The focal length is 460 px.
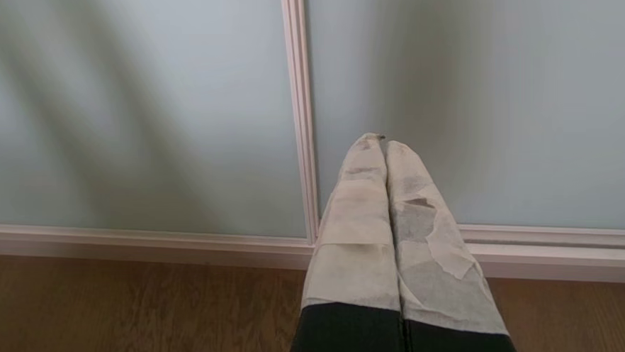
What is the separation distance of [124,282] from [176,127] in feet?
1.301

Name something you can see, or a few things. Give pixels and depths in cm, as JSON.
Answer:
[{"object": "wooden floor", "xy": [95, 325], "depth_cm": 79.4}, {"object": "vertical frame strip", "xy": [297, 77], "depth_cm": 49.9}]

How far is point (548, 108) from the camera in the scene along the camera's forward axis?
51.8 cm

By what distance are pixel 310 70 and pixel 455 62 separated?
155 mm

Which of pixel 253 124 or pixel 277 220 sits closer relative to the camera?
pixel 253 124

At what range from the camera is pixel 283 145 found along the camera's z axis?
598mm

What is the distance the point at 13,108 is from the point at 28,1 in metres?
0.182

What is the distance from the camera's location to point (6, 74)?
540mm

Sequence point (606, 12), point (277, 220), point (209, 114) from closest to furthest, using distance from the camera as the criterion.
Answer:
point (606, 12)
point (209, 114)
point (277, 220)

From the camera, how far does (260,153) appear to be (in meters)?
0.615

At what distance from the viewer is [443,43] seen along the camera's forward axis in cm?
45.6

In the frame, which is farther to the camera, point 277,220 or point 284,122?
point 277,220

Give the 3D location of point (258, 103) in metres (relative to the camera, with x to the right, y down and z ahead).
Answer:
(-0.062, -0.085, 0.541)

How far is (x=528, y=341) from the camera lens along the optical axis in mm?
740

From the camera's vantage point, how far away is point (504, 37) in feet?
1.469

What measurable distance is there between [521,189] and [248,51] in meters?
0.433

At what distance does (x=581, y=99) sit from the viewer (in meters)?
0.505

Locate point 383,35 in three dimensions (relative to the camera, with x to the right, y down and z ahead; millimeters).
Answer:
(72, -141, 451)
